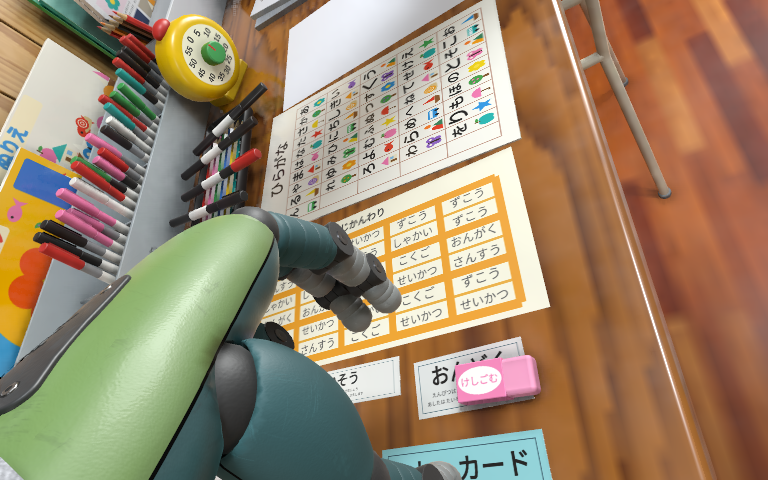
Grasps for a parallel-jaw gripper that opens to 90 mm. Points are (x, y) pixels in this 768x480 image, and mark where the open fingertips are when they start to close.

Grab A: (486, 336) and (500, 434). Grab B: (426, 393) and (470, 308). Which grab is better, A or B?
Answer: A

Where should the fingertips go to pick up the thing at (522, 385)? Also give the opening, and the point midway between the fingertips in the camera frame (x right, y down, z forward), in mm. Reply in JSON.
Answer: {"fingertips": [[495, 344], [505, 421]], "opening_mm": 44, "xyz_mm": [68, 83, 276]}

